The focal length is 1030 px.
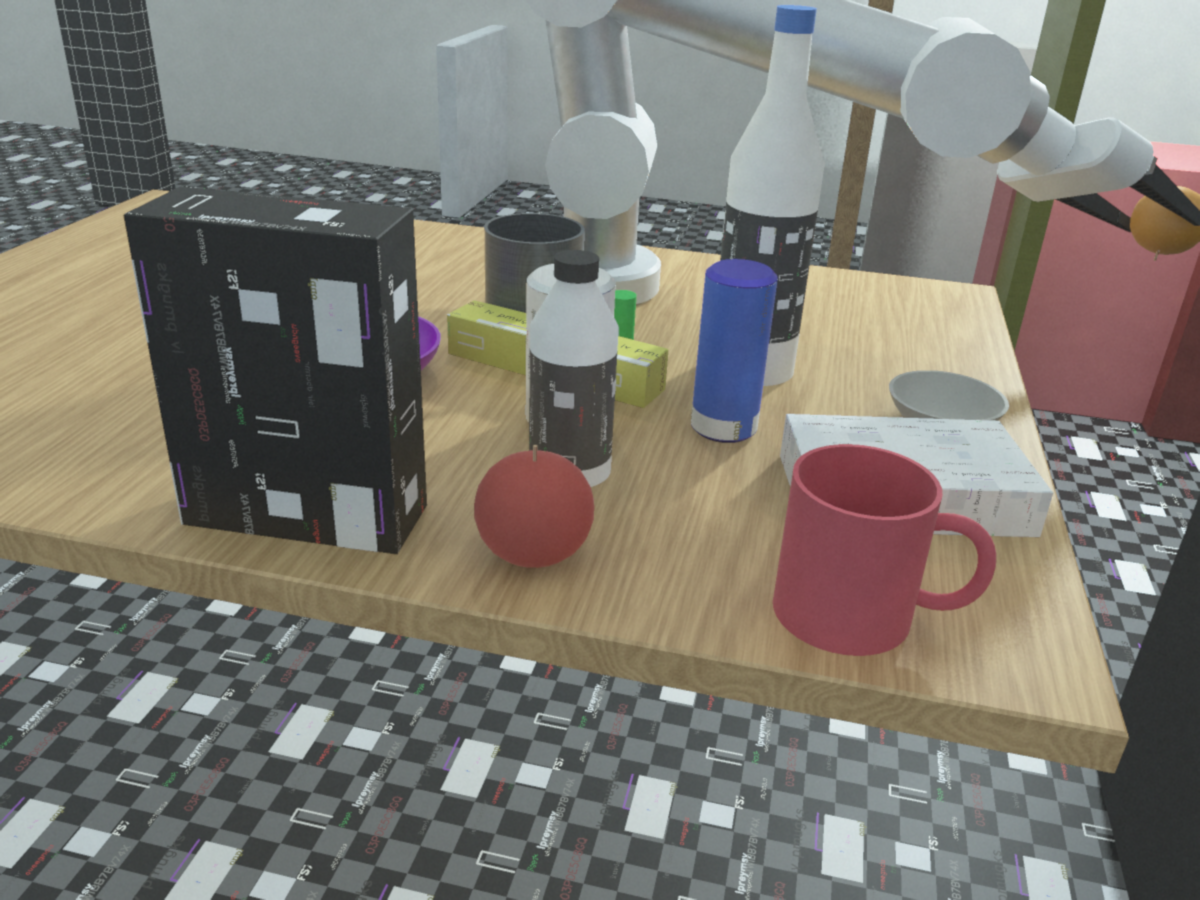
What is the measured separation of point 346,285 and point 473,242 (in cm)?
65.4

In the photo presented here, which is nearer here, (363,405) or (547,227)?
(363,405)

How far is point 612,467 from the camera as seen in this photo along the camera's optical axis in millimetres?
762

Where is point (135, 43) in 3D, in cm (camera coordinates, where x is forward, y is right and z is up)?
(321.5, -145.3, 127.2)

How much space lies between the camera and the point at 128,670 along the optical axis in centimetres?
151.6

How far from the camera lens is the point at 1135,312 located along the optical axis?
7.400ft

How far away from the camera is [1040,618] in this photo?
625mm

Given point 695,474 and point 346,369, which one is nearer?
point 346,369

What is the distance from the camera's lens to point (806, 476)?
60.8cm

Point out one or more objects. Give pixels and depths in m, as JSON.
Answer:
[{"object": "bottle", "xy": [574, 368], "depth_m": 0.686}, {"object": "can", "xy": [732, 349], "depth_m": 0.760}]

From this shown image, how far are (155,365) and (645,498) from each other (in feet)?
1.081

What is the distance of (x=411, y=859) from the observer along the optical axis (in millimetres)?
1250

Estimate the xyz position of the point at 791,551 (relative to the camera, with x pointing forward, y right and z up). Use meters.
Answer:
(0.587, 0.109, -0.058)

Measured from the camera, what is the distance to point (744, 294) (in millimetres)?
738

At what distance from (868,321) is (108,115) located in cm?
309.0

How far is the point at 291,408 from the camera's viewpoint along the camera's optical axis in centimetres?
61.4

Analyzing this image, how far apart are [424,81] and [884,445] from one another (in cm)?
356.6

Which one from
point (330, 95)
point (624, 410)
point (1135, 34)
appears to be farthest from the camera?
point (330, 95)
